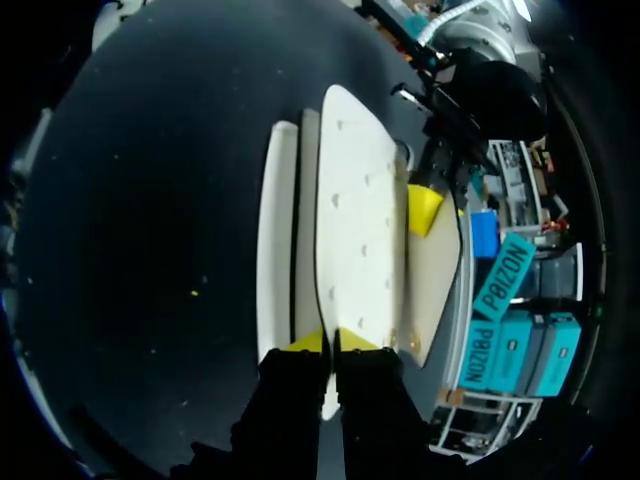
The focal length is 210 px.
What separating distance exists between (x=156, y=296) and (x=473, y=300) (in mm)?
978

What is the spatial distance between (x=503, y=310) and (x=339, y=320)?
0.871 m

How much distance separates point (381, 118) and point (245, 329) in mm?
301

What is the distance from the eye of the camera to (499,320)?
2.123 ft

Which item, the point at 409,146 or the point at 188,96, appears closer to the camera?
the point at 188,96

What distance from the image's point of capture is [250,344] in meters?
0.124

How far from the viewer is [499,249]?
68.5 centimetres

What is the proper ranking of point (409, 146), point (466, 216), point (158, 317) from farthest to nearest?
point (466, 216), point (409, 146), point (158, 317)

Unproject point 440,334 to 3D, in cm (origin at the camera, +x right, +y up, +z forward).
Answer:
(23.8, -18.6, 39.0)

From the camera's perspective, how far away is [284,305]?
138 millimetres

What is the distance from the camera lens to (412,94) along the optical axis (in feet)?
0.409

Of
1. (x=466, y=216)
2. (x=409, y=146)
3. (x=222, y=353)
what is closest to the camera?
(x=222, y=353)

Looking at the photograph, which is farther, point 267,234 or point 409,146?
point 409,146

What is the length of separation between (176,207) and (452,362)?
1.039 meters

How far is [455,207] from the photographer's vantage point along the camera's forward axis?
0.136m

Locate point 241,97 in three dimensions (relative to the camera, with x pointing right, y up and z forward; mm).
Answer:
(-68, 116, 121)

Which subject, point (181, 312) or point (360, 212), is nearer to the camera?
point (181, 312)

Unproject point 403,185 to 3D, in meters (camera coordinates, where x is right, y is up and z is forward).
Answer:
(0.068, 0.059, 0.183)

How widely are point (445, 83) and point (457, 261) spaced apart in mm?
144

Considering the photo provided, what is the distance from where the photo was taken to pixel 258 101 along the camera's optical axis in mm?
132

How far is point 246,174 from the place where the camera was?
0.422 feet

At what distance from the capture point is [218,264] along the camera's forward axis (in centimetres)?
11.5

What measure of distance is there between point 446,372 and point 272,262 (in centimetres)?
99.4
